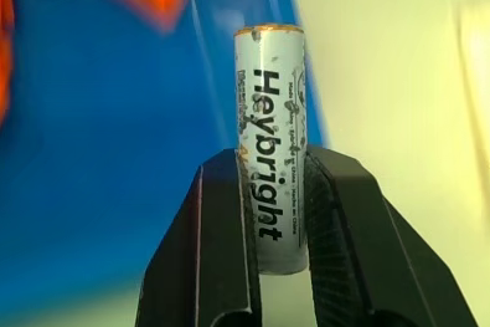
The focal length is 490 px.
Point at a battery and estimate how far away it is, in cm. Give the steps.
Position in the image: (269, 148)
Edge pixels: (269, 25), (276, 273)
Apparent size = √((276 − 269)² + (273 − 25)²) = 248 px
Actual size ≈ 4.4 cm
Depth = focal length × actual size / apparent size = 490 × 4.4 / 248 = 8.7 cm
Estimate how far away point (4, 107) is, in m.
0.183
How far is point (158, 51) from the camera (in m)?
0.210
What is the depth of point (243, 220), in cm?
7.0
